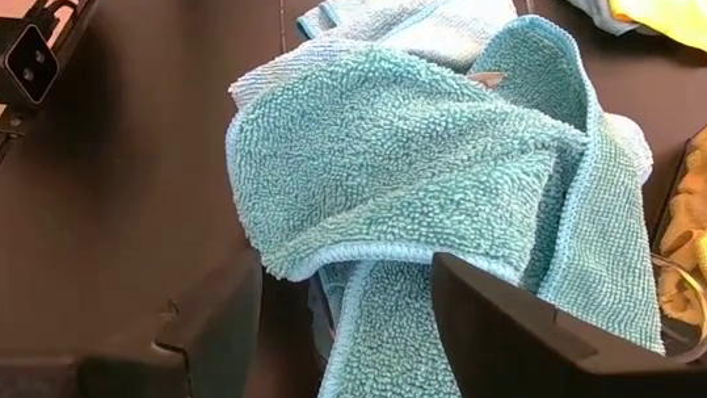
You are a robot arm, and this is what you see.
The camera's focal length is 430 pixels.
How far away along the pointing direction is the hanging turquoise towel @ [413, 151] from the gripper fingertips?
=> Approximately 0.061 metres.
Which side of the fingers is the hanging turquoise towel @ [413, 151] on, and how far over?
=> 0.029 metres right.
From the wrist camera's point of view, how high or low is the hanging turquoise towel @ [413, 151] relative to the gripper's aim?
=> 0.014 metres up.
